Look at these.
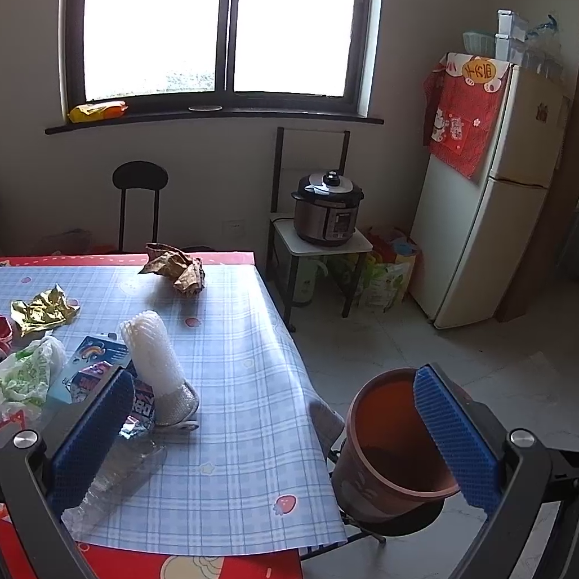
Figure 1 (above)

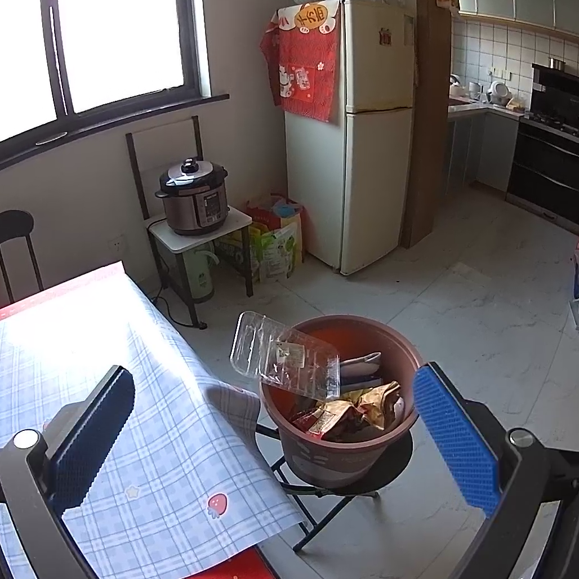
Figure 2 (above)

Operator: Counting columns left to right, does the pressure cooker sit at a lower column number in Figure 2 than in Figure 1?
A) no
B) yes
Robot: B
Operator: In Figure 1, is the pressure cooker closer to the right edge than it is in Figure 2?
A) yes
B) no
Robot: A
